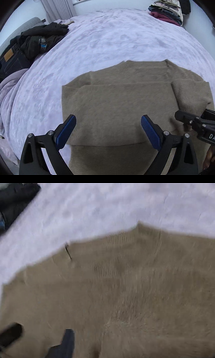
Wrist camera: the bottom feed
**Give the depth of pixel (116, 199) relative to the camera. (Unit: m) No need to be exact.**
roughly 0.29 meters

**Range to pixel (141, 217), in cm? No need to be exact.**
roughly 24 centimeters

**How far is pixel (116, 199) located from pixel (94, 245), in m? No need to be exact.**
roughly 0.12 meters

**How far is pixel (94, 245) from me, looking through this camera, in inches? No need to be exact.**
roughly 10 inches

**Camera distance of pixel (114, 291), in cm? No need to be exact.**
roughly 19 centimeters

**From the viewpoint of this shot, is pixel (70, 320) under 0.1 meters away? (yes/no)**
no

